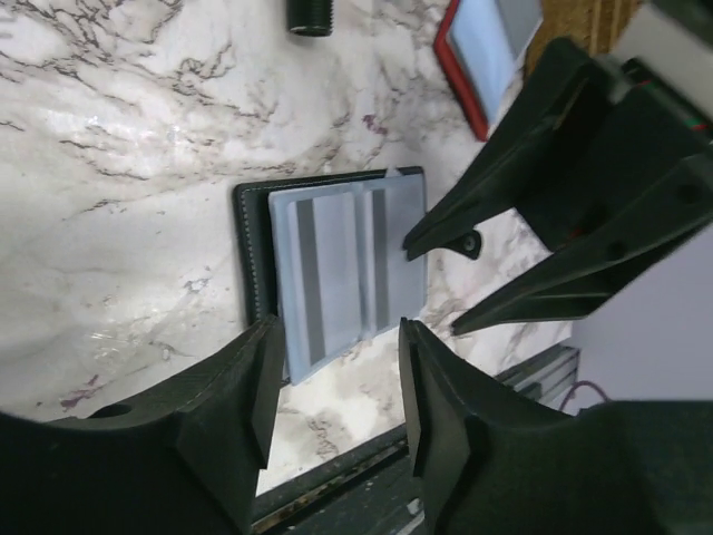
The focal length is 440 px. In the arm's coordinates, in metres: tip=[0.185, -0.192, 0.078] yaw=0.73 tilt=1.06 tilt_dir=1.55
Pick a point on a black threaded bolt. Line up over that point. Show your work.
Black threaded bolt: at (310, 17)
Going straight down, the gripper lands at: (218, 296)
Gap right in the image: about 0.044 m
Gap up in the image: about 0.123 m
Image right, in the arm's axes = (cos(yaw), sin(yaw)) = (cos(0.73), sin(0.73)) = (0.745, 0.667)
Image up, in the arm's axes = (-sin(yaw), cos(yaw)) = (-0.667, 0.745)
Move = gap right * image right + gap up * image up = 0.044 * (0.745, 0.667) + 0.123 * (-0.667, 0.745) = (-0.049, 0.121) m
Target = tip + move = (0.185, -0.192) + (-0.049, 0.121) = (0.136, -0.071) m
Length of the move = sqrt((-0.049)^2 + 0.121^2) = 0.131 m
Already lined up (within 0.02 m)? 0.131 >= 0.02, so no
